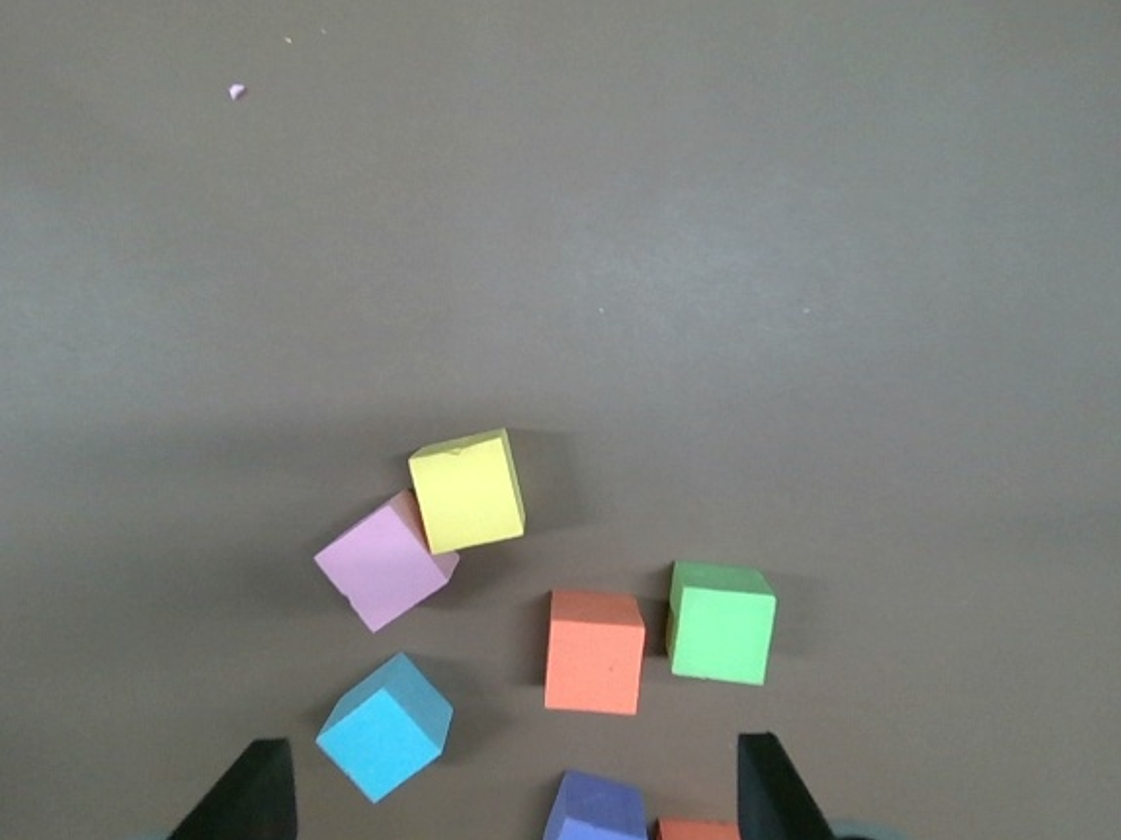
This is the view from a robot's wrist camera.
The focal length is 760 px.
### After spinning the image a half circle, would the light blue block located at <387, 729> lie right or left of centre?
Right.

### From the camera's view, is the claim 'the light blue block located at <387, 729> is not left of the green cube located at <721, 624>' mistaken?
Yes.

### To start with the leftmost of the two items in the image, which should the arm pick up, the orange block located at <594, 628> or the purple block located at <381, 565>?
The purple block.

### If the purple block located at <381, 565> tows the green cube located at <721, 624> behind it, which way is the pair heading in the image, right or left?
Left.

